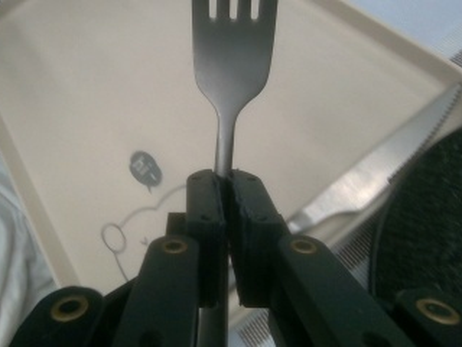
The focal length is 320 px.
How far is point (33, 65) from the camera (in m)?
0.288
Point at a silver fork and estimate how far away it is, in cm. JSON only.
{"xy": [233, 39], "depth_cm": 9.2}
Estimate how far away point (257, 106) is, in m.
0.217
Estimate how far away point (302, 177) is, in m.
0.191
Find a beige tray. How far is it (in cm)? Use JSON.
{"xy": [77, 65], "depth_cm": 27.4}
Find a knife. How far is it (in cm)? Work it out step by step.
Position in the image: (345, 198)
Edges: (371, 152), (391, 177)
Span in the image = sqrt((391 - 371)^2 + (177 - 152)^2) = 32 px
Actual span ≈ 1.7 cm
Depth = focal length * actual span / span in the image = 320 * 1.7 / 32 = 17.0 cm
